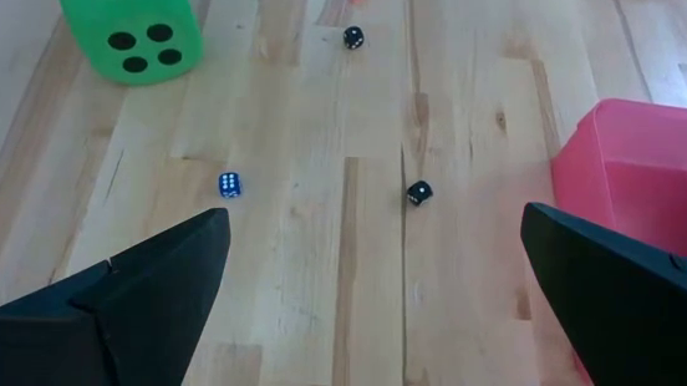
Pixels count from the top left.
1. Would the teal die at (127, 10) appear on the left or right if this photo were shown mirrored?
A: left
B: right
B: right
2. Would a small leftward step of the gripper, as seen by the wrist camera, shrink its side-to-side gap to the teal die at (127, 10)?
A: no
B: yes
B: yes
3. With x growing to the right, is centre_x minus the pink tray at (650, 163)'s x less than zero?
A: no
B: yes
B: yes
